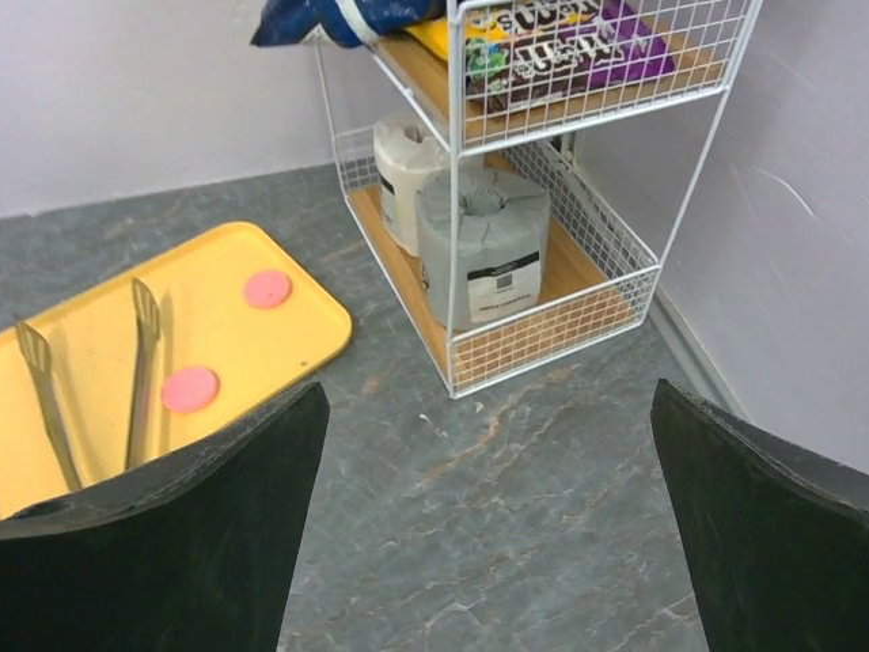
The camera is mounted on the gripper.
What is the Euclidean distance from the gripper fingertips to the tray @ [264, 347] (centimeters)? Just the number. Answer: 43.3
